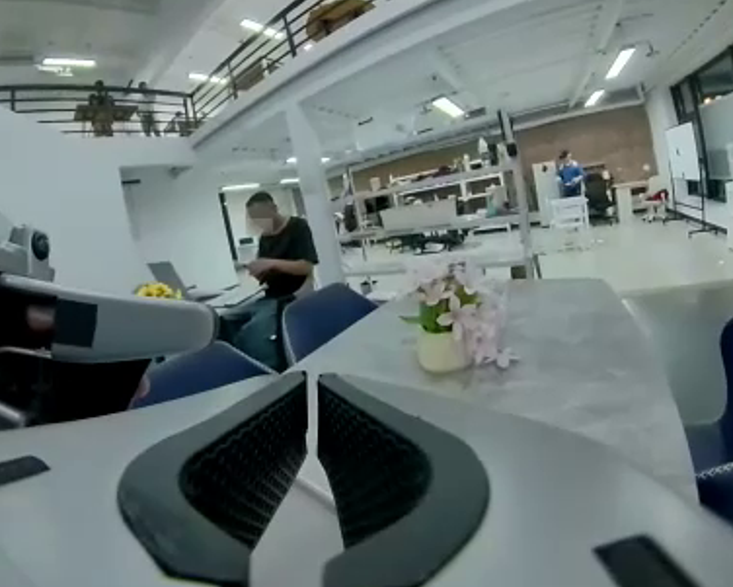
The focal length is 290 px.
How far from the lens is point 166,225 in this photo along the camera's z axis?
3.907 m

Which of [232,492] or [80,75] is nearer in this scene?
[232,492]

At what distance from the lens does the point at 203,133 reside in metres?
3.527

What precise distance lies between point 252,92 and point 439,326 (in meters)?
3.690

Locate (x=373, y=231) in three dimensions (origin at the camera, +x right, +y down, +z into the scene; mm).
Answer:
(79, -633, 2992)

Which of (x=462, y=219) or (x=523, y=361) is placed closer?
(x=523, y=361)

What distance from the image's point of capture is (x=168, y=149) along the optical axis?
3461mm

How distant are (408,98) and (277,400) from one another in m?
4.314

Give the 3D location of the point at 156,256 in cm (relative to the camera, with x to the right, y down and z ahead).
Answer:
(-322.7, -46.4, 383.8)

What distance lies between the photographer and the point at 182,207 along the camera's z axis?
407.2 centimetres

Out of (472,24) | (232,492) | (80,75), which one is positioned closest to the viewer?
(232,492)

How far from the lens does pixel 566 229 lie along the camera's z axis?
4.340 m

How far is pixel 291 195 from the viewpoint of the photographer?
499.1 cm

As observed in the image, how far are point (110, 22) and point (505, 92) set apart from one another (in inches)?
250.48

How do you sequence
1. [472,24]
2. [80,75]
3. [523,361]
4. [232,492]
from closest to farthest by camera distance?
[232,492] → [523,361] → [472,24] → [80,75]

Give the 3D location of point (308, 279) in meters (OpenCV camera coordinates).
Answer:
(-0.358, -0.080, 1.829)

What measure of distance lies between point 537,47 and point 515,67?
1.686 feet

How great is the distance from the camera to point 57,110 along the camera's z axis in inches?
86.43

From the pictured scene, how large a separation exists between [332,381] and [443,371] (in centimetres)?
48.9

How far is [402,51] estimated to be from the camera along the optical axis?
81.39 inches

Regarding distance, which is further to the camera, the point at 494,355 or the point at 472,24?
the point at 472,24

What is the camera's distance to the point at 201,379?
580mm

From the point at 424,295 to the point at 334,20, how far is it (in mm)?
3416
